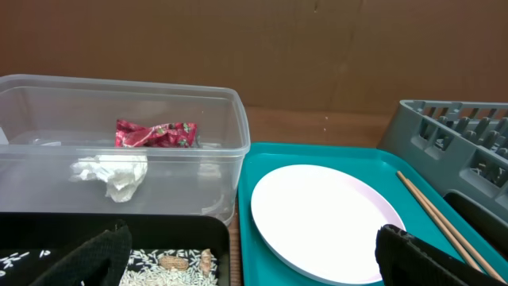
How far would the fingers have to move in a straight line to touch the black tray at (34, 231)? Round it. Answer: That's about 26 cm.
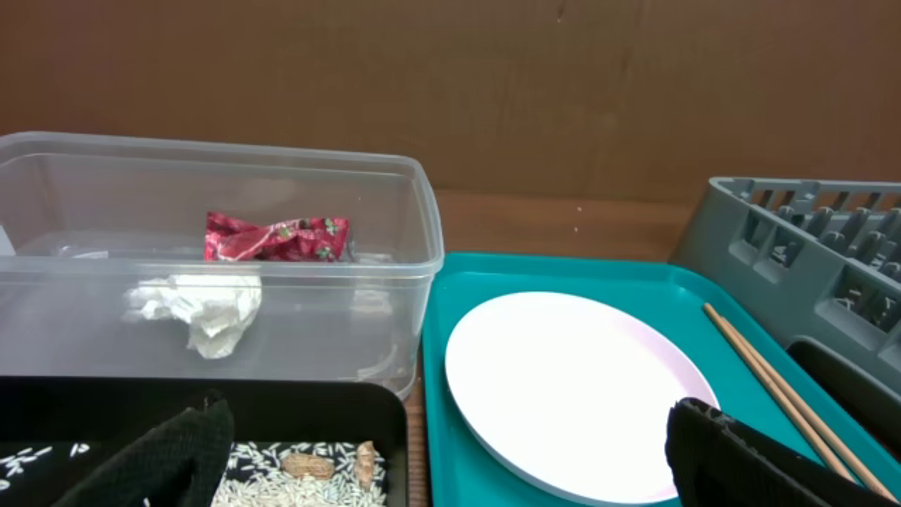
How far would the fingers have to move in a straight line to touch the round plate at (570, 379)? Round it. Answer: That's about 26 cm.
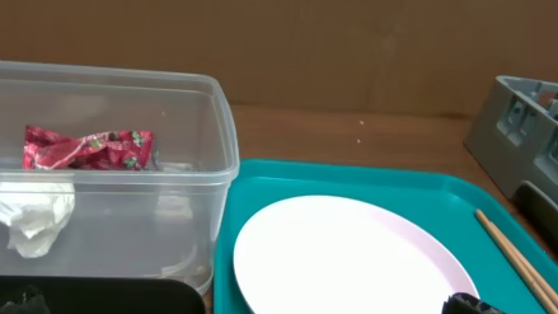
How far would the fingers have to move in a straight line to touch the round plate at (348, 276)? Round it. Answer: That's about 26 cm.
